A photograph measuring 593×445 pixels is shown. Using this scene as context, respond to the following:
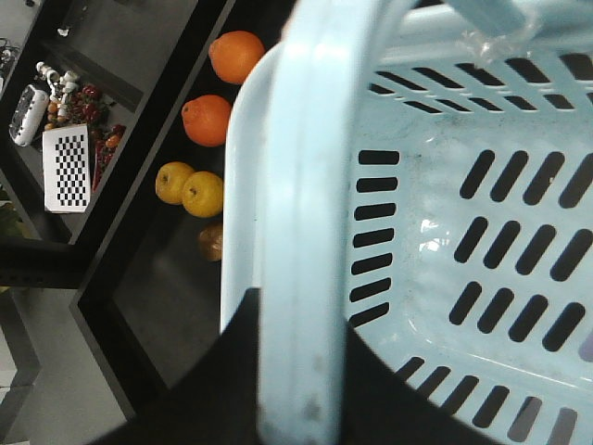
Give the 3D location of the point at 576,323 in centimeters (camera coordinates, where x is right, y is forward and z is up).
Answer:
(16.3, 25.9, -6.7)

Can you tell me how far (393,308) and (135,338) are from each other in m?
0.71

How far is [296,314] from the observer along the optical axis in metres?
0.10

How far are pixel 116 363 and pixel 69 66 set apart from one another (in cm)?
79.4

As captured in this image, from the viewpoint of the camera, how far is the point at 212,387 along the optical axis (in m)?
0.07

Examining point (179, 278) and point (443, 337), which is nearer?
point (443, 337)

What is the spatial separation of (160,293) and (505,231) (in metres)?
0.72

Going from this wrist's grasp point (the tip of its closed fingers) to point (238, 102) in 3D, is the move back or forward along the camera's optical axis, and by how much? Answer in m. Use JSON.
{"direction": "forward", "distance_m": 0.113}

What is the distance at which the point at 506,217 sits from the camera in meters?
0.28

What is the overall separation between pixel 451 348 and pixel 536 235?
0.296 feet

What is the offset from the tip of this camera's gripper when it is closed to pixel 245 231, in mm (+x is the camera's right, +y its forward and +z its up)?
(-22, 119, 15)

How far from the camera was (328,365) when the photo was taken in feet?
0.27

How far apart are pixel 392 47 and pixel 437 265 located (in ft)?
0.55

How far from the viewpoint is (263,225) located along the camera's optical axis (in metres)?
0.07

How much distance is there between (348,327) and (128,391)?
2.640ft

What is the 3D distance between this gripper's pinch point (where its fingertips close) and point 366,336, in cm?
19.3

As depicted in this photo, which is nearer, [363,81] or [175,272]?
[363,81]

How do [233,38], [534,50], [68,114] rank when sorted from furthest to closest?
[68,114] → [233,38] → [534,50]

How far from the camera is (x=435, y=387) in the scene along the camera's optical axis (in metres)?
0.28

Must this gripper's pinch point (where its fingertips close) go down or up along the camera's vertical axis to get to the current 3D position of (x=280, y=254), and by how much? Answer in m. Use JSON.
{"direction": "up", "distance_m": 0.022}

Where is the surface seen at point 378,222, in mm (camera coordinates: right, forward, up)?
(59, 293, -12)

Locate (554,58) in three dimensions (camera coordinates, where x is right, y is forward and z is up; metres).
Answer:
(0.101, 0.174, 0.054)

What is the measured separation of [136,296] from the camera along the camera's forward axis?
0.92 meters

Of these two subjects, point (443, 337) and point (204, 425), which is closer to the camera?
point (204, 425)

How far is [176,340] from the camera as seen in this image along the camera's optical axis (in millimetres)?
829

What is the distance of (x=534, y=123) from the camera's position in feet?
0.88

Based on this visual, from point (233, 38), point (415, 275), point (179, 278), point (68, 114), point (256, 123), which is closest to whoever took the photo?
point (256, 123)
